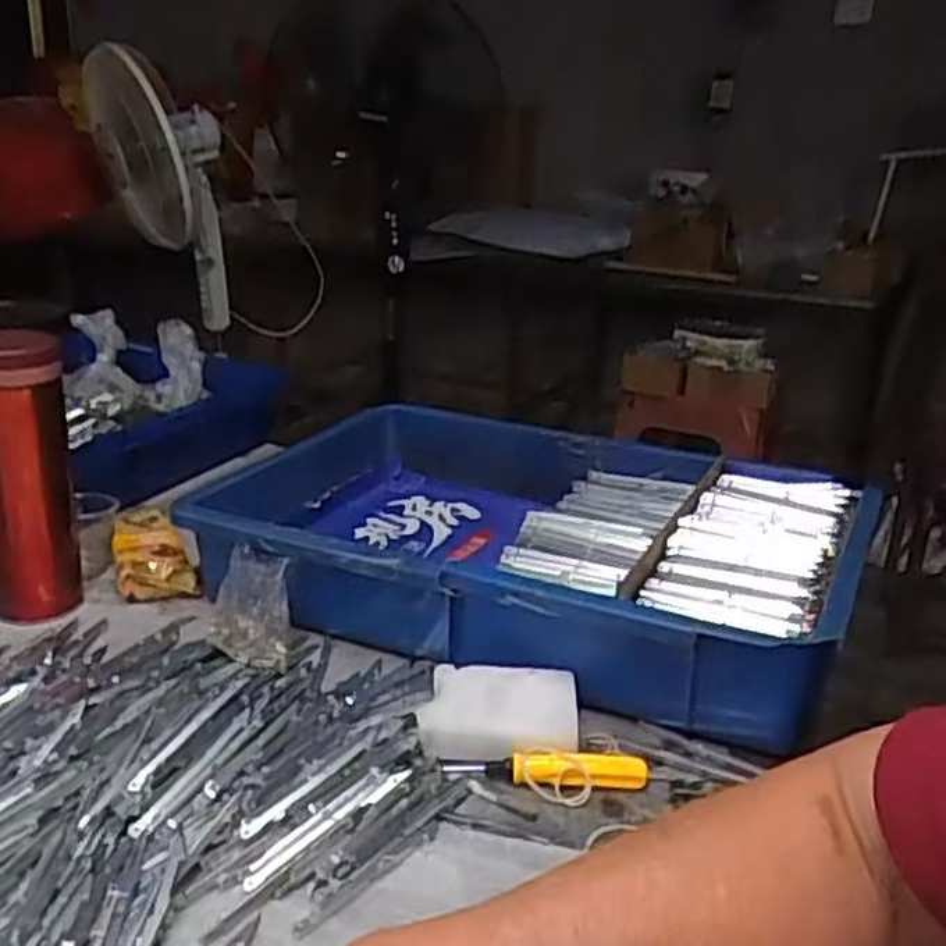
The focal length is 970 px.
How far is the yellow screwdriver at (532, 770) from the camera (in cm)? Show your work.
Opposite edges: (441, 766), (649, 772)
Real size across the view: about 10.9 cm
Size in the image = sqrt((649 - 441)^2 + (772 - 766)^2) = 208 px
Depth = focal length * real size / size in the image = 970 * 10.9 / 208 = 50.8 cm
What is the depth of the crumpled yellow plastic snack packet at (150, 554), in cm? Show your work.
Opposite edges: (155, 506), (155, 601)
Real size across the view: about 7.1 cm
Size in the image = 601 - 506 = 95 px
Depth = focal length * real size / size in the image = 970 * 7.1 / 95 = 72.5 cm
